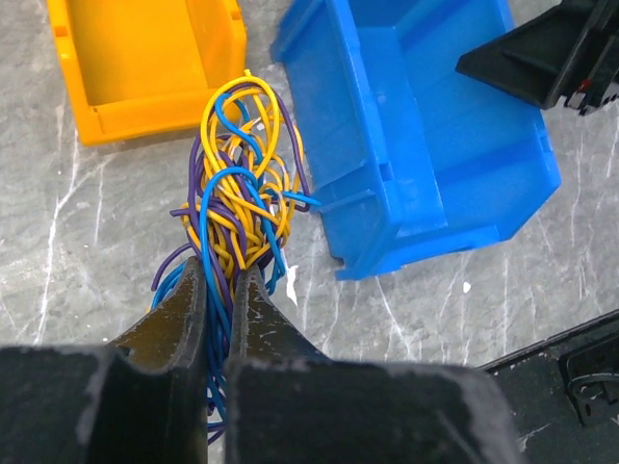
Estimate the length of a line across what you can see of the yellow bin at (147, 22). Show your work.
Actual size ≈ 12.0 cm
Opposite edges: (59, 56), (243, 22)
Size in pixels = √((243 − 59)² + (56 − 22)²) = 187 px
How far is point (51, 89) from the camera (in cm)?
33.7
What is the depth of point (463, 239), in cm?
35.9
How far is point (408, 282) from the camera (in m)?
0.404
